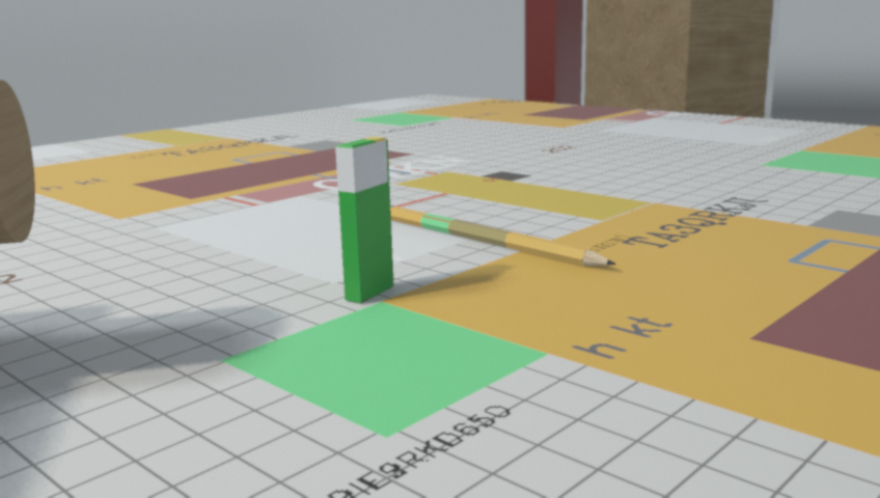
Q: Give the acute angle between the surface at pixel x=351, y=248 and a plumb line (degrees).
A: approx. 0 degrees
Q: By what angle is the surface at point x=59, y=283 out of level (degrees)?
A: approx. 0 degrees
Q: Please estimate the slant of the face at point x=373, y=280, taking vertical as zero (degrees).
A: approx. 0 degrees
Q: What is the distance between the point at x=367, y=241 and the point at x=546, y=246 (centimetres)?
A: approx. 8.1cm
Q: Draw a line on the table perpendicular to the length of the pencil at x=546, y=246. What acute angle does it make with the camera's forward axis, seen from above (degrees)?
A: approx. 45 degrees
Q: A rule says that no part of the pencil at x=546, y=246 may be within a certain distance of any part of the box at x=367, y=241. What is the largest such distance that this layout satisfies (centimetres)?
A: approx. 6.3cm
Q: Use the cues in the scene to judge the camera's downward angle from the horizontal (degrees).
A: approx. 16 degrees
